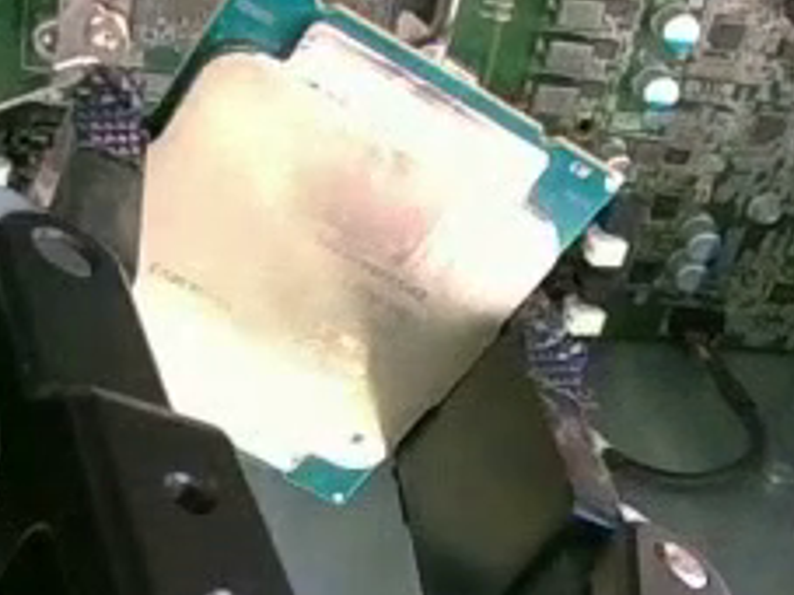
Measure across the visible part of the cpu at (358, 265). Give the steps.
Real span ≈ 4.2 cm
Endpoints: (151, 133), (485, 346)
Span in the image = √((485 - 151)² + (346 - 133)²) = 396 px
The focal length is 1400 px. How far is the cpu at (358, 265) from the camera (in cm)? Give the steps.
Depth = focal length × real span / span in the image = 1400 × 4.2 / 396 = 14.8 cm
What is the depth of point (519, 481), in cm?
13.3
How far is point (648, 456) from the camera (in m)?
0.325
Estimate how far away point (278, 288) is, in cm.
14.6
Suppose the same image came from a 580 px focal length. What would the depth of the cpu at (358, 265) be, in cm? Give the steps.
Depth = focal length × real span / span in the image = 580 × 4.2 / 396 = 6.2 cm
